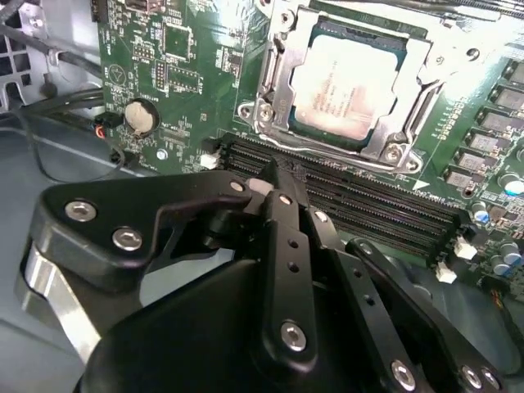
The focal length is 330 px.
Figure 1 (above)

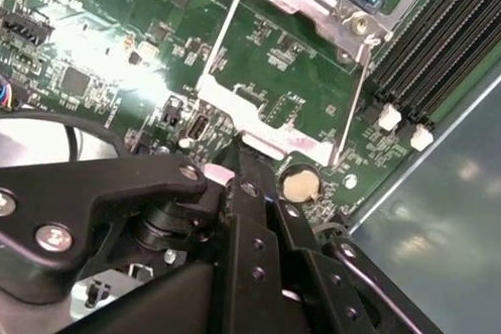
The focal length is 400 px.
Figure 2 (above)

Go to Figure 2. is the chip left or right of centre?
Left.
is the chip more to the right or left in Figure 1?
Right.
